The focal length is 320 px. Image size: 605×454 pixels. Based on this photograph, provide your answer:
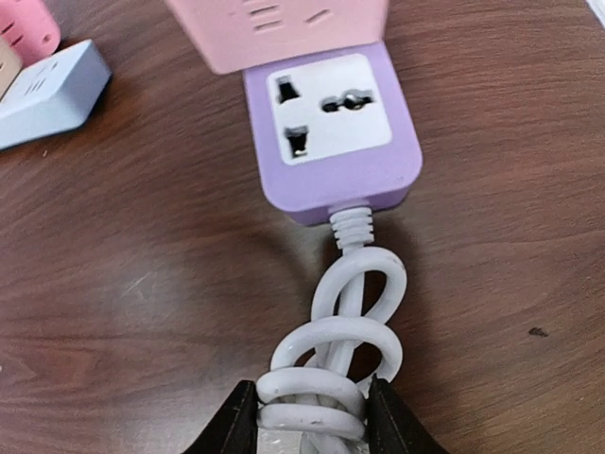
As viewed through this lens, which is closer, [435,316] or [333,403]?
[333,403]

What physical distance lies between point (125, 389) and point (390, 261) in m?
0.14

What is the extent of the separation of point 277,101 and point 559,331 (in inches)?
5.69

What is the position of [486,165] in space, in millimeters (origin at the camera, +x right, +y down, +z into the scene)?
(73, -24, 115)

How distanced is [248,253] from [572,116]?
163 millimetres

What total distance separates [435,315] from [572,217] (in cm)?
7.7

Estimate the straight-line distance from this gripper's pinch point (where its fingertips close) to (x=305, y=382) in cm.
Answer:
1.8

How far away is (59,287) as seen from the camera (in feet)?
0.46

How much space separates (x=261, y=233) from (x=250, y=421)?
0.07 meters

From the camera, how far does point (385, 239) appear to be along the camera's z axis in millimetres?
118

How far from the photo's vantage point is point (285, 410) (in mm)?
76

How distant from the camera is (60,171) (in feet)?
0.48

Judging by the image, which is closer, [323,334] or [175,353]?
[323,334]

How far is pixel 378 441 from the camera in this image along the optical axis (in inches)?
2.44

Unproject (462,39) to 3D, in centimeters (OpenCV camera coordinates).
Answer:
(7.3, -8.7, 12.1)

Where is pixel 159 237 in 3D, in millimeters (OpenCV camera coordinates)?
(-65, 6, 131)

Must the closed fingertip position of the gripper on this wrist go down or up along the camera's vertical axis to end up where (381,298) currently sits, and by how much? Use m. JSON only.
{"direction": "up", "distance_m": 0.029}

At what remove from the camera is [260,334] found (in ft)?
0.40

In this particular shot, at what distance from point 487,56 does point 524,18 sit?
4.3 cm

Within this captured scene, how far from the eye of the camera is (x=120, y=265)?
13.3 centimetres

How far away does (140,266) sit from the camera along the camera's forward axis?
132 mm

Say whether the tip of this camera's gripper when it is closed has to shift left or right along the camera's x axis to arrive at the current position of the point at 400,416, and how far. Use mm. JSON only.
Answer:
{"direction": "right", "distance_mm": 21}

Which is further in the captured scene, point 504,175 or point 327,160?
point 504,175

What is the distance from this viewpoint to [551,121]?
112mm

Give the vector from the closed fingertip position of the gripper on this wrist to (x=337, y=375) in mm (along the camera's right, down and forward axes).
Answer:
(7, -13, -10)
